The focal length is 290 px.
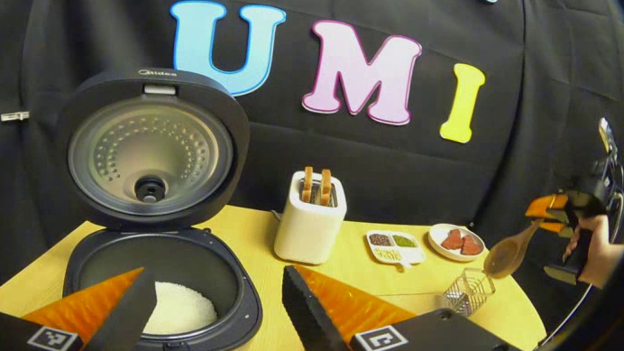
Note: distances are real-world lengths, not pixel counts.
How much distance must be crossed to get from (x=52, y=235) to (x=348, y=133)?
1.12 m

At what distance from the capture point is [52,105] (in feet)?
1.96

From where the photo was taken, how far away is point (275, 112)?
0.80 m

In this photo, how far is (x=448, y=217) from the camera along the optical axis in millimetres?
1047

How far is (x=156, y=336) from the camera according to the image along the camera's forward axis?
0.21m

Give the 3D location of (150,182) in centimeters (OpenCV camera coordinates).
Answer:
(-20.1, 1.5, 32.2)

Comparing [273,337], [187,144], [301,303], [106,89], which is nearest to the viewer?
[301,303]

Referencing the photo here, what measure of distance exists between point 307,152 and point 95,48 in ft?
2.44

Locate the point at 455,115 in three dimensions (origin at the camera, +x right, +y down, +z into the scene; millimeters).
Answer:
(523, -211, 913)

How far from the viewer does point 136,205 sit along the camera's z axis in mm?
332

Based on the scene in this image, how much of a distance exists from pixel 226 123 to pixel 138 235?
217mm

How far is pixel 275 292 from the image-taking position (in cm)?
52.1

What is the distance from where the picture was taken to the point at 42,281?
304mm

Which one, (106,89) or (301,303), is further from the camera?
(106,89)

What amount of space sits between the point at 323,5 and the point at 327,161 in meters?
0.53

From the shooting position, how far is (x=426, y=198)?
3.257ft

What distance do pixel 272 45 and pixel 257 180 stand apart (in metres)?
0.45

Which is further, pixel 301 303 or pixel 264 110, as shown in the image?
pixel 264 110

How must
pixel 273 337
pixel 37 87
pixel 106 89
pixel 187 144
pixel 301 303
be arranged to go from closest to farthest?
pixel 301 303
pixel 106 89
pixel 187 144
pixel 273 337
pixel 37 87

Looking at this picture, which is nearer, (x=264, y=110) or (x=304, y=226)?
(x=304, y=226)

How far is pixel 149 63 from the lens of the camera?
2.219ft

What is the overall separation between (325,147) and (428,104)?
15.31 inches

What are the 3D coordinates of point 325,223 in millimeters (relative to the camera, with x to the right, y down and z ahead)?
(30, 110, 587)
